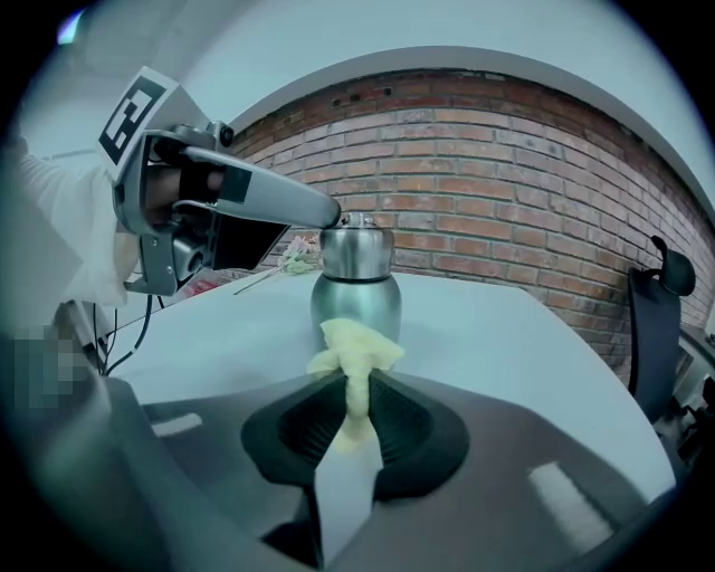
Query: Locate the crumpled yellow cloth and estimate the distance from the camera (centimeters).
Result: (355,346), 10.8 cm
Query: Where along the depth axis is the steel drink container located at (353,296), counting from the camera, in centimeters?
Result: 11.1 cm.
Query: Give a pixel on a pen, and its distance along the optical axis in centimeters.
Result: I don't see the pen anywhere in the frame.
